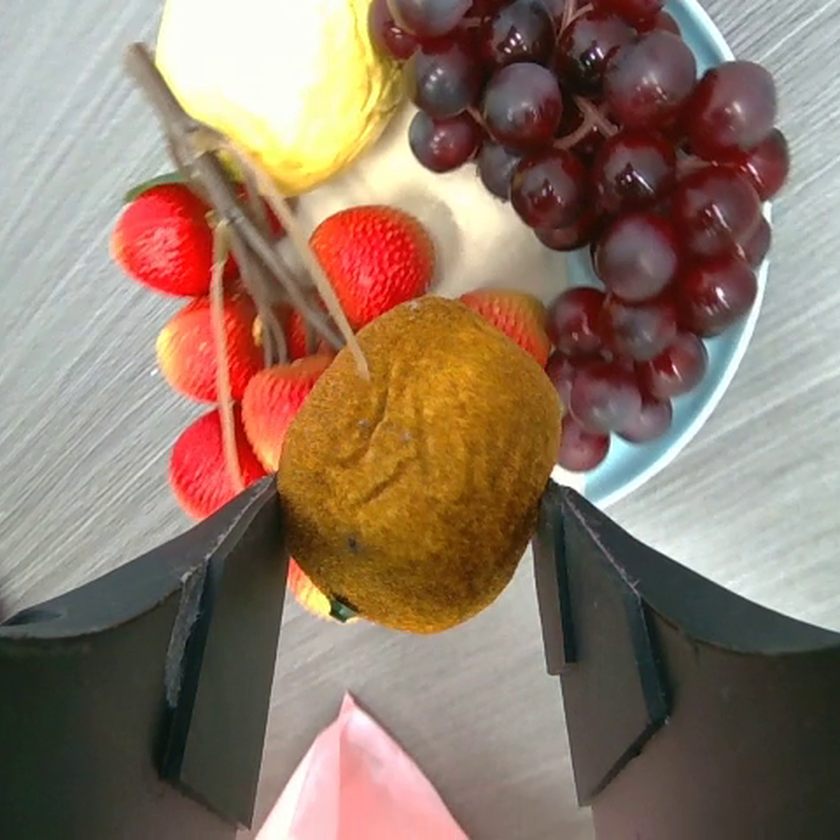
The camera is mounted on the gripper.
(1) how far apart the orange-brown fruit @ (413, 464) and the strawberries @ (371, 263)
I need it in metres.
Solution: 0.096 m
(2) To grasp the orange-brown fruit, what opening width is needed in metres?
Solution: 0.051 m
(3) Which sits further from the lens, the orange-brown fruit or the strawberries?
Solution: the strawberries
